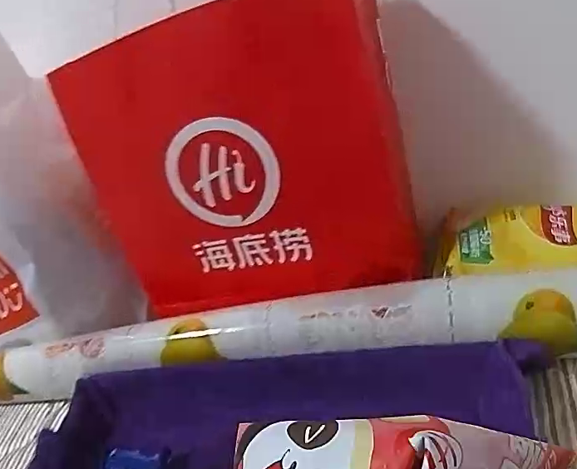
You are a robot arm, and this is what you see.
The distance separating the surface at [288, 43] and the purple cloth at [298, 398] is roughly 0.23 m.
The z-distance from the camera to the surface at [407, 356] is 0.31 m.
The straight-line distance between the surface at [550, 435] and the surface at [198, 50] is 0.33 m.
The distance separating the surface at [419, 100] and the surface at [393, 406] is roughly 0.25 m.
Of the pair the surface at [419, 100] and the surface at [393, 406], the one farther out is the surface at [419, 100].
